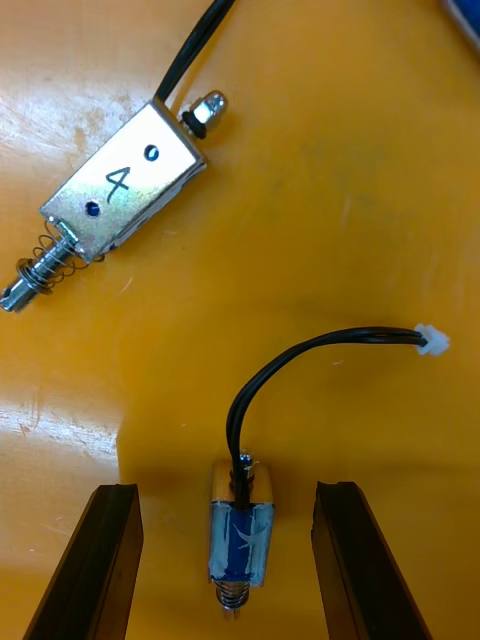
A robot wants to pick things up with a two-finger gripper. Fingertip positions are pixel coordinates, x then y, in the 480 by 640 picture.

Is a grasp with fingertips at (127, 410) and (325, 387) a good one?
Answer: No

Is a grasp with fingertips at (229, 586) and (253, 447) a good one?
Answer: No

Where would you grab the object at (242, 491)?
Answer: [[170, 509], [309, 511]]

